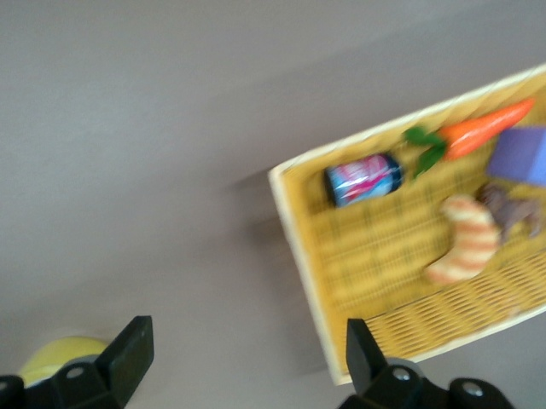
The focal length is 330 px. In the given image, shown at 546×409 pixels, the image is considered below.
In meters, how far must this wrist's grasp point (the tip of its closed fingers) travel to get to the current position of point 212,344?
0.29

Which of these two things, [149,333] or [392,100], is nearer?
[149,333]

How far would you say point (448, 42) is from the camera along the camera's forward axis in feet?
1.28

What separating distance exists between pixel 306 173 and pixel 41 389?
0.29 meters

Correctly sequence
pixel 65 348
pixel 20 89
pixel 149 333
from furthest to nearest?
pixel 65 348 > pixel 20 89 > pixel 149 333

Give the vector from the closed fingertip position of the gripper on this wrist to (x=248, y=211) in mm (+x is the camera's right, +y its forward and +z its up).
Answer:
(-21, 230, 53)

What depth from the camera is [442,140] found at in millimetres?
377

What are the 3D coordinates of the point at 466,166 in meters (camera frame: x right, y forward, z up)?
(0.246, 0.422, 0.051)

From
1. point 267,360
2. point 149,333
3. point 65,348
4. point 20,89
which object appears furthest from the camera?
point 267,360

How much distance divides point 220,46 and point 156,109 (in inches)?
3.83

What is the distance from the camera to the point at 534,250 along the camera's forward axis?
0.46 meters

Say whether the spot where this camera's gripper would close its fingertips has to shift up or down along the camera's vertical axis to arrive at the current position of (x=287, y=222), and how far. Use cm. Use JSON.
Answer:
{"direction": "up", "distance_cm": 4.3}

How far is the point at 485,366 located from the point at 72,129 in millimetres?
648

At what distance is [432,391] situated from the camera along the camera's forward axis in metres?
0.10

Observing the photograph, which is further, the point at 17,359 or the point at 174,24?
the point at 17,359

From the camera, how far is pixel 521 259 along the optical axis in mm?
460

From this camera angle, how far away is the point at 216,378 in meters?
0.43

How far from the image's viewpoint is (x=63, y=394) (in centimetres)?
9.6

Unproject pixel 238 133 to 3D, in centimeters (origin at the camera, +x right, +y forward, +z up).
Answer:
(-4.2, 37.5, 8.3)

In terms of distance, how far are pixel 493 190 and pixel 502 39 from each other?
18.4cm

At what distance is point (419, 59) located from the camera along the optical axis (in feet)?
1.28

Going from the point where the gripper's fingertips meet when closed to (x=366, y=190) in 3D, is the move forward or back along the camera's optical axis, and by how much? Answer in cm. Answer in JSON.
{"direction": "forward", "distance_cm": 18.8}

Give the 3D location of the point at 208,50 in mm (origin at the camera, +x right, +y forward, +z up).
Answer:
(-72, 354, 168)

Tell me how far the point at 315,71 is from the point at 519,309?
393 mm

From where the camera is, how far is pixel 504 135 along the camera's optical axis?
1.345 feet

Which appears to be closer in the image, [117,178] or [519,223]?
[117,178]

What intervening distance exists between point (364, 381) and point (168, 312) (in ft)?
1.11
